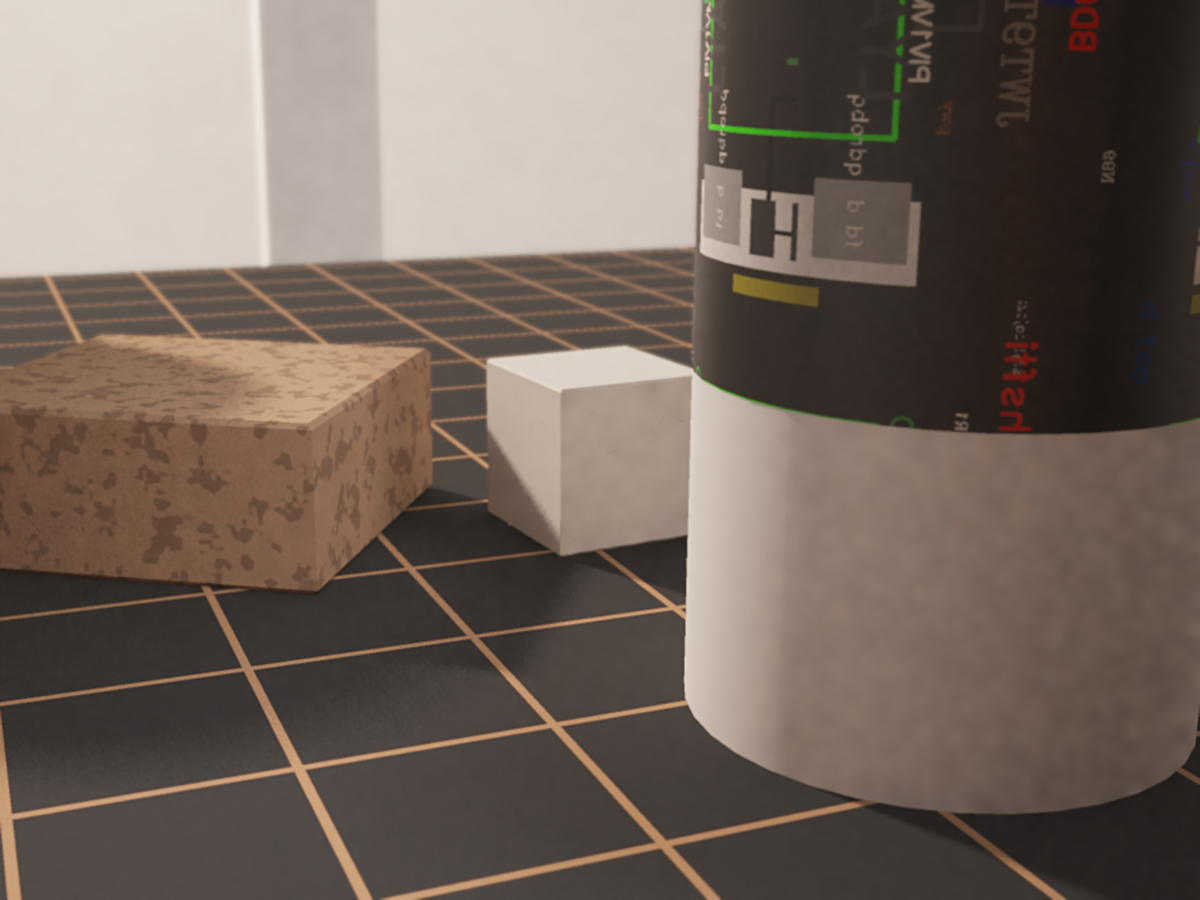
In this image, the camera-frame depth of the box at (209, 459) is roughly 215 mm.
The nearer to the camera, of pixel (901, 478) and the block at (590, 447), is pixel (901, 478).
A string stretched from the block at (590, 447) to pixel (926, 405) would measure 91 mm.
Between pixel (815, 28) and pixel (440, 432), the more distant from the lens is pixel (440, 432).
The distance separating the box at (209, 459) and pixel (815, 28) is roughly 110 mm.
